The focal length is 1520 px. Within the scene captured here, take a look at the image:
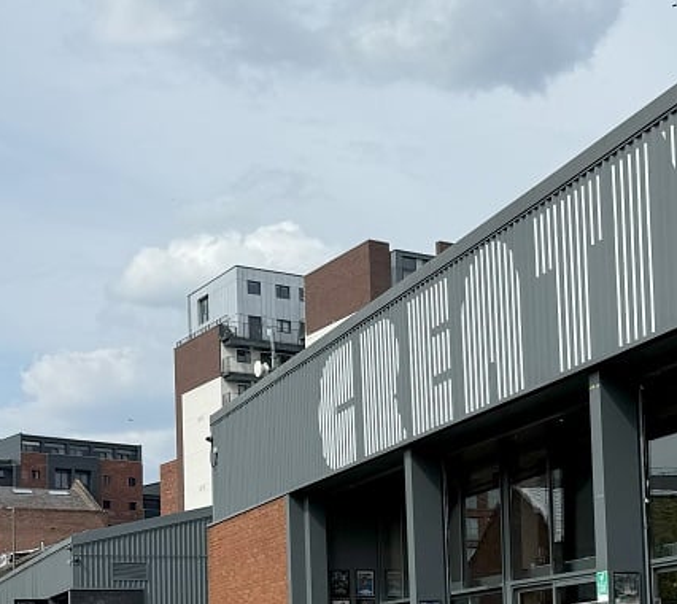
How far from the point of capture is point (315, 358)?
82.1ft

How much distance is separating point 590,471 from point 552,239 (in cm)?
330

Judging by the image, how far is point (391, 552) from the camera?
25210 mm

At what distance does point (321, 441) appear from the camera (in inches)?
955

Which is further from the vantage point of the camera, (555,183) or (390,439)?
(390,439)

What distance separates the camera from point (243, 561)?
28.5 meters

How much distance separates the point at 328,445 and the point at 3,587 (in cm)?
4790

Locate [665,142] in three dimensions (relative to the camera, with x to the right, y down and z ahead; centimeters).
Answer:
(315, -155, 1452)

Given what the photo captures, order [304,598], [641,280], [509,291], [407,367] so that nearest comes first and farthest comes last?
[641,280], [509,291], [407,367], [304,598]

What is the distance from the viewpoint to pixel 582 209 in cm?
1602

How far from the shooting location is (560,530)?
62.1 ft

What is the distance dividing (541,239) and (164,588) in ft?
119

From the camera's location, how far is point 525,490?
19809mm

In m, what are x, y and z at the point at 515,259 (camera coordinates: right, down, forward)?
(2.06, -0.49, 17.55)

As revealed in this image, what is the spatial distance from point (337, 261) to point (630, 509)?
170 ft

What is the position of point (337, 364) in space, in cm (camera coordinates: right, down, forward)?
(-1, 99, 2387)

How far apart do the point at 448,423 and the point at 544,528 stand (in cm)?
189

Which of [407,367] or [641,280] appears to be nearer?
[641,280]

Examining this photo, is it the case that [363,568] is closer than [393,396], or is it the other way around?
[393,396]

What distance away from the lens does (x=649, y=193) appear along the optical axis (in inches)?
579

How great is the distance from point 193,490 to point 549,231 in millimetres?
60943

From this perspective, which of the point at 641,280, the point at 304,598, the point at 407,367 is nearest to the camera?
the point at 641,280

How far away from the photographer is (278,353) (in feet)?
255
